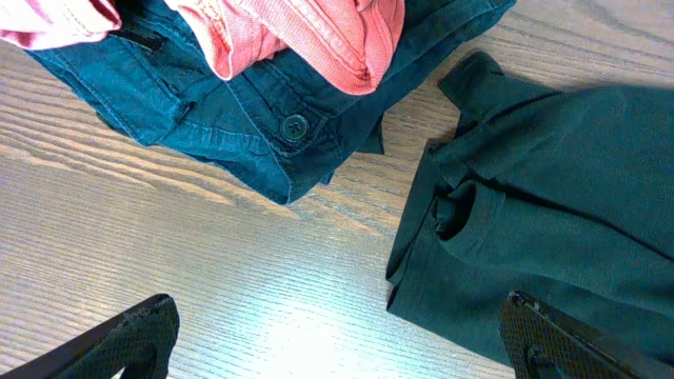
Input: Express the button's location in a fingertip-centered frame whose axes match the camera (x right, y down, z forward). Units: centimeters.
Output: (-2.5, -7.3, 10.9)
